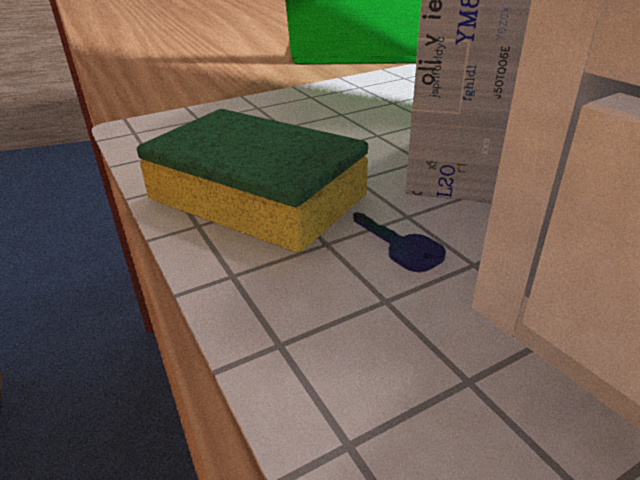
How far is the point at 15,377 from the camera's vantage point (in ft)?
4.080

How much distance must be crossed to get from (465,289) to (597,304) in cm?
6.4

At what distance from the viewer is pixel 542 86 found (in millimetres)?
122

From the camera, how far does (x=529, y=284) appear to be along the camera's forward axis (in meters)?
0.148

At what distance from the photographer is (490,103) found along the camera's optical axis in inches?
8.00

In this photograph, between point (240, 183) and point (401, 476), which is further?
point (240, 183)

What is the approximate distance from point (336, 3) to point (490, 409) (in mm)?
332

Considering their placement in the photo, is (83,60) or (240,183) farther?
(83,60)

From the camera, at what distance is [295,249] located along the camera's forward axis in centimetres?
19.6

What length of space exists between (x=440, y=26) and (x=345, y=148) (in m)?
0.059

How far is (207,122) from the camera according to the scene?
0.242 m

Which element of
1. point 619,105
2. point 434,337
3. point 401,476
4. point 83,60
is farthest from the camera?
point 83,60

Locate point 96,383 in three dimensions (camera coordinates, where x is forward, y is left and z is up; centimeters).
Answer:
(122.3, 54.0, -34.7)

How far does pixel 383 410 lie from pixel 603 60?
3.92 inches

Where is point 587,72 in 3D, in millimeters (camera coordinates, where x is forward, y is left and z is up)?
(112, -59, 37)

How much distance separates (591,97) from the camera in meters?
0.119

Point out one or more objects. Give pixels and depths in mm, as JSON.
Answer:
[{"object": "key", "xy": [406, 246], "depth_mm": 196}]

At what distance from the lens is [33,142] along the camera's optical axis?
7.897ft
